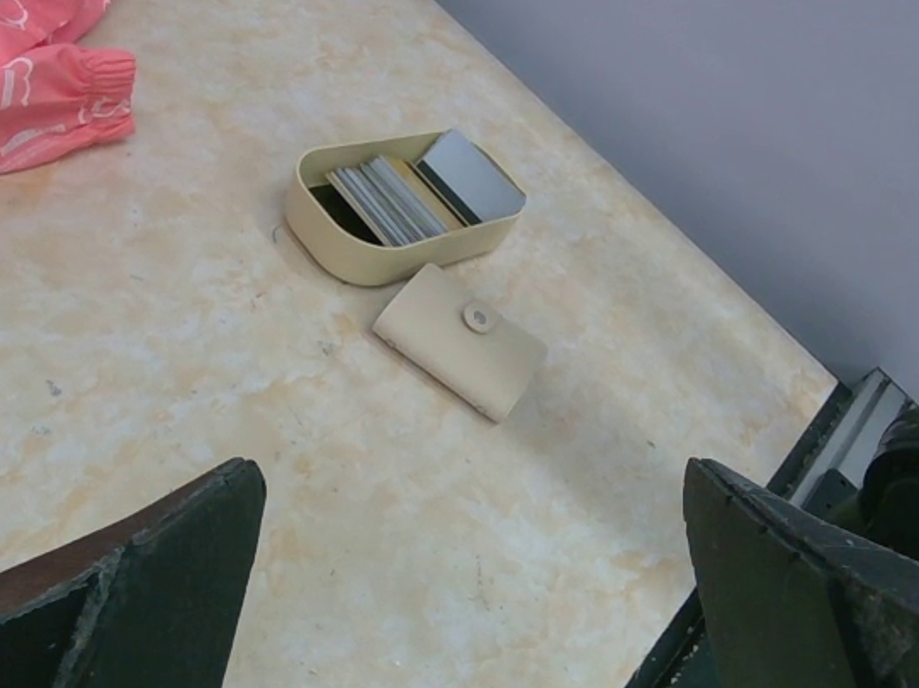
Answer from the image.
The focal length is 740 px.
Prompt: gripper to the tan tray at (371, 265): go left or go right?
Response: Left.

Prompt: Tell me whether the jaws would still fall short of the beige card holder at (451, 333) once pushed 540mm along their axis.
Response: No.

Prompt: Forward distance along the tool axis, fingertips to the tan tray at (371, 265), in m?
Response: 0.289m.

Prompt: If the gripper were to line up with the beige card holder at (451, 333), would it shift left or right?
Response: Left.

